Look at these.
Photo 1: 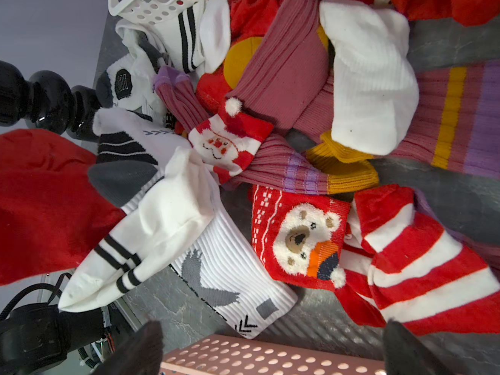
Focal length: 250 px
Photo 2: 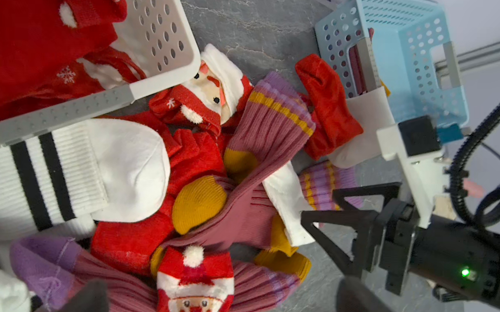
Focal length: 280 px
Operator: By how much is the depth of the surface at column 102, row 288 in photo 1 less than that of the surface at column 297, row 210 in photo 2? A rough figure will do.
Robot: 133 millimeters
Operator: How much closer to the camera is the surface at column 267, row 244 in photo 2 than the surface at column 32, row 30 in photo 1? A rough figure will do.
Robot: 187 millimeters
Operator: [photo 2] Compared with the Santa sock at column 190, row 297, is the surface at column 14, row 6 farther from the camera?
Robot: no
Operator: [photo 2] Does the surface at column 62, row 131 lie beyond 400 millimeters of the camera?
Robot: no
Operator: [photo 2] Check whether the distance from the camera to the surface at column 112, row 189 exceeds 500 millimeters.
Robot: no
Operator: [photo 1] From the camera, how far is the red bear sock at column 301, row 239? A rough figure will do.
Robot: 216 millimeters
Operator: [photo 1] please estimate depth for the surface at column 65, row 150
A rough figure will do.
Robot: 234 millimeters
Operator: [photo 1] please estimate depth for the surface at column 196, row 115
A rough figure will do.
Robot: 298 millimeters
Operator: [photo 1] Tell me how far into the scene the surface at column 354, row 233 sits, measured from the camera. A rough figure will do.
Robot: 207 millimeters
